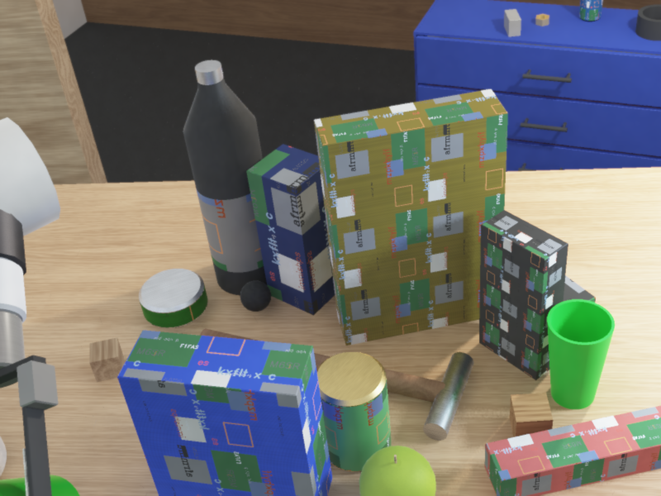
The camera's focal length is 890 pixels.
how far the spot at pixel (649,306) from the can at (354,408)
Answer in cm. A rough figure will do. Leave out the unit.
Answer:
43
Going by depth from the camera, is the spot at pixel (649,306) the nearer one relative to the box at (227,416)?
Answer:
No
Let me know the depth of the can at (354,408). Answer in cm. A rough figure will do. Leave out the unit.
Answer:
86
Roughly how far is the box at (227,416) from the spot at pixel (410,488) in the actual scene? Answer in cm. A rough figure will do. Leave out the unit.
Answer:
19
